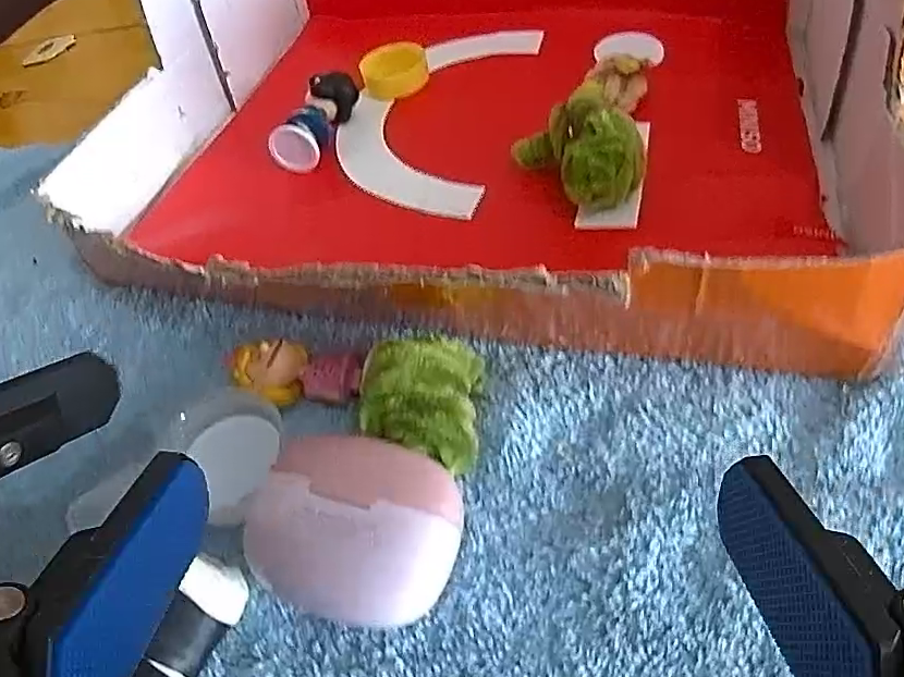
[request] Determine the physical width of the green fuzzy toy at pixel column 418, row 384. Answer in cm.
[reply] 2.8 centimeters.
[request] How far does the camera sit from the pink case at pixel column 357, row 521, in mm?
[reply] 141 millimeters.
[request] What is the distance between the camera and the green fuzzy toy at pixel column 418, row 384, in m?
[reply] 0.161 meters.
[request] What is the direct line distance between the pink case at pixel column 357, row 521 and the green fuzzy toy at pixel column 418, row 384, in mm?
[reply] 37 millimeters.
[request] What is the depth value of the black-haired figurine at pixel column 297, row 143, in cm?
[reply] 25.2 centimeters.
